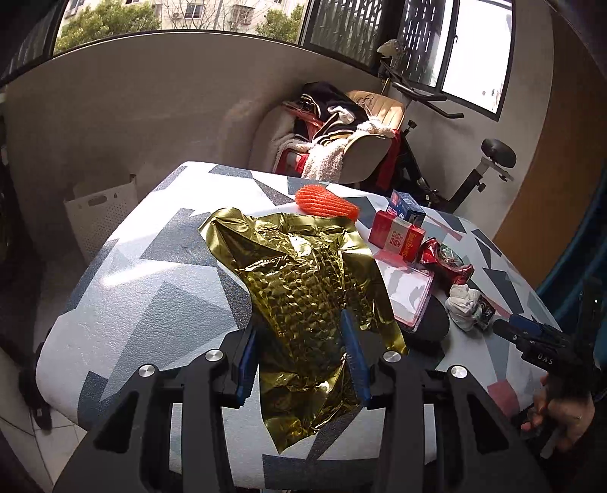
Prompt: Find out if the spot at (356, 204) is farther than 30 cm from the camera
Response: yes

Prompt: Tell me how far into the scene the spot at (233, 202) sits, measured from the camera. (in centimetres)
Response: 41.2 cm

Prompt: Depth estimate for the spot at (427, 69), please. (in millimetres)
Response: 1188 mm

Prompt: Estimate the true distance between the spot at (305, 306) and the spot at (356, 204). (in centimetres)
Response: 43.9 cm

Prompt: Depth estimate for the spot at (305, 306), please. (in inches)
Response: 4.5 in

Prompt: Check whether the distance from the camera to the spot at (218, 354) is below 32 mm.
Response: no

